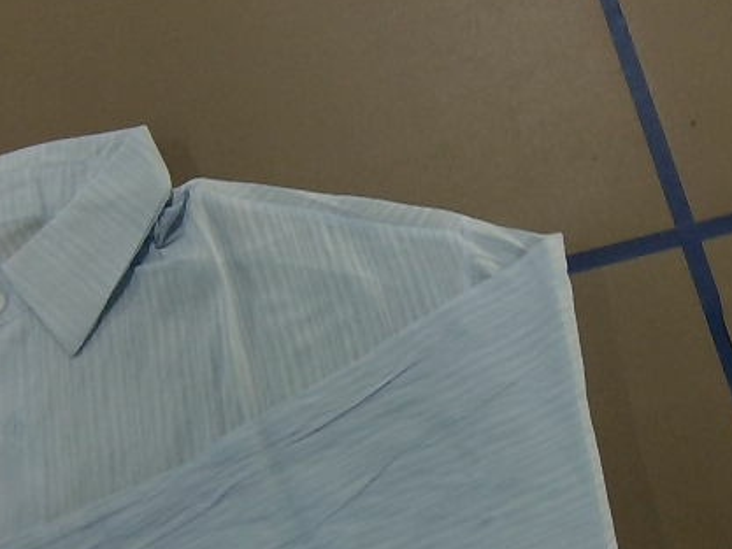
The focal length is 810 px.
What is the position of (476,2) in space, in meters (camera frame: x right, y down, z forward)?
(0.061, -0.150, 0.451)

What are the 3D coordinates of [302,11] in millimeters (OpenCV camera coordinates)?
(-35, -147, 465)

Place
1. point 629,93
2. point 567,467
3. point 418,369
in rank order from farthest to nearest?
point 629,93
point 418,369
point 567,467

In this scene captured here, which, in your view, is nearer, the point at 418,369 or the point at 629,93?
the point at 418,369

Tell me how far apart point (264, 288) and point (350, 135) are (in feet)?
0.309

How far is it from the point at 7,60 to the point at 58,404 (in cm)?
20.4

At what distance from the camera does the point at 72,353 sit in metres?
0.423

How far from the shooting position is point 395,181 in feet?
1.402

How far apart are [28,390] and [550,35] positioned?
32.7cm

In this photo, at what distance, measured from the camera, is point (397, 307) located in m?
0.404

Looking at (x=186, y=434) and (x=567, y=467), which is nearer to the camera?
(x=567, y=467)

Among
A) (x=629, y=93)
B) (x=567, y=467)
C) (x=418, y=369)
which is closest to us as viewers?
(x=567, y=467)

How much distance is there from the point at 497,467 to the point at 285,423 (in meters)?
0.104

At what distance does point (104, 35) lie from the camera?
1.571 ft

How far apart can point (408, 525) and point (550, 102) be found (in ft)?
0.750

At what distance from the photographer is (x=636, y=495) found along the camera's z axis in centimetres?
36.3

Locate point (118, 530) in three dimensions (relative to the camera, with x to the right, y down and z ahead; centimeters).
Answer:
(-11.7, 12.2, 39.1)

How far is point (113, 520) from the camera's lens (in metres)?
0.393

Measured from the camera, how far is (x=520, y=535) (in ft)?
1.192

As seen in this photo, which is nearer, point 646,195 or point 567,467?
point 567,467

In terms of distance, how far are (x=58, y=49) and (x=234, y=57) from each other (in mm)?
102

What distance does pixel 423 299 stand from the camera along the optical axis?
0.402 meters

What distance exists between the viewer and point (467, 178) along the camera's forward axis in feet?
1.385
